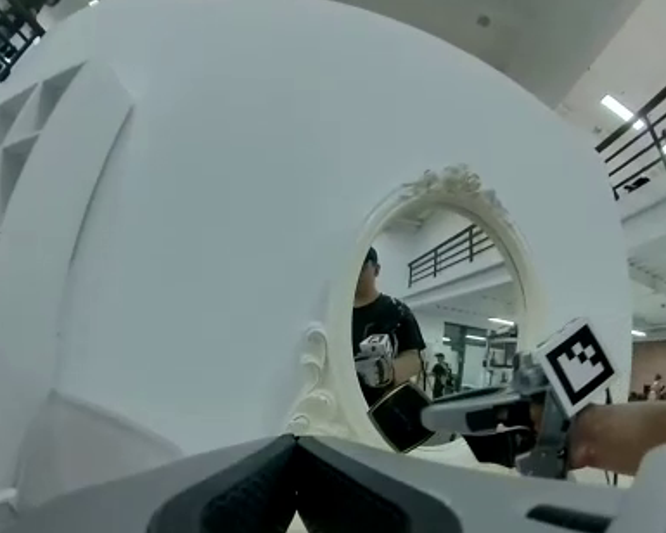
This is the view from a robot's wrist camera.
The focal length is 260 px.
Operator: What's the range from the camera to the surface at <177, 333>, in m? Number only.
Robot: 0.538
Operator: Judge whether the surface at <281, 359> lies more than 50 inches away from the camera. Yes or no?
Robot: no
